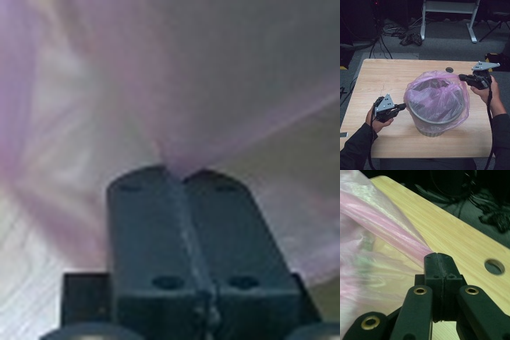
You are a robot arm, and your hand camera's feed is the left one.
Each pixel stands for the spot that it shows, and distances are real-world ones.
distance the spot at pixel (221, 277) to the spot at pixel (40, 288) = 0.18 m.
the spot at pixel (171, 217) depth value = 0.11 m.
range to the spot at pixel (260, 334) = 0.09 m.
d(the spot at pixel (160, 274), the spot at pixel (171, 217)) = 0.02 m.
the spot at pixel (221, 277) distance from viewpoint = 0.09 m.
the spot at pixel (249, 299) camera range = 0.08 m.
